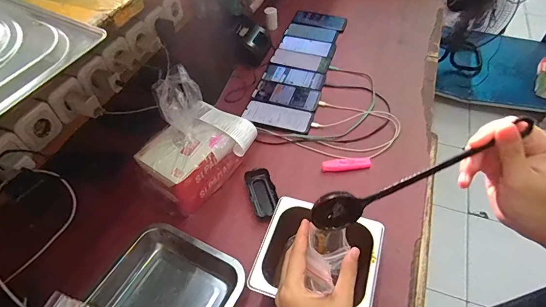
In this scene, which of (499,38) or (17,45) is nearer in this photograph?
(17,45)

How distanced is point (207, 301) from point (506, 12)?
93.55 inches

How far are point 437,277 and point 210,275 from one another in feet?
3.537

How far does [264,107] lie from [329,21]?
449 mm

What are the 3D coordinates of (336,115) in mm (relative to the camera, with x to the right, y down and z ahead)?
(159, -93, 844)

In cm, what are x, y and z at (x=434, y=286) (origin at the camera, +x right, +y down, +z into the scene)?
(63.0, 51.7, 132.5)

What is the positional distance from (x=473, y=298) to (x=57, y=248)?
4.484 feet

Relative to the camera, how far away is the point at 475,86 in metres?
1.872

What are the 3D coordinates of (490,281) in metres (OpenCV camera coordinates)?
(0.803, 0.473, 1.250)

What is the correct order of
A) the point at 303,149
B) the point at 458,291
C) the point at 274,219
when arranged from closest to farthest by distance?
the point at 274,219
the point at 303,149
the point at 458,291

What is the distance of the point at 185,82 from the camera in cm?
58.6

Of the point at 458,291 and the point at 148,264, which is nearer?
the point at 148,264

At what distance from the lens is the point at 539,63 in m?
1.911

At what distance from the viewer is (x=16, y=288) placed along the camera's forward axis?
555 millimetres

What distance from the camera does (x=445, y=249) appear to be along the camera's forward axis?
130.0 centimetres

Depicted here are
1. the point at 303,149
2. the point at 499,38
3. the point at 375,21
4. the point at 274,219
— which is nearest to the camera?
the point at 274,219

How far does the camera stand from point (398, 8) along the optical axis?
1132 millimetres

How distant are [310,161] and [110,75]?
1.603ft

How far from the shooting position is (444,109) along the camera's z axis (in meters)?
1.914

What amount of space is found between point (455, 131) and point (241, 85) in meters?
1.427

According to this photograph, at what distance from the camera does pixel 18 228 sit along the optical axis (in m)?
0.588

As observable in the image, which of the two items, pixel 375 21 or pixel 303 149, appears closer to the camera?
pixel 303 149

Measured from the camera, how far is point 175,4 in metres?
0.968
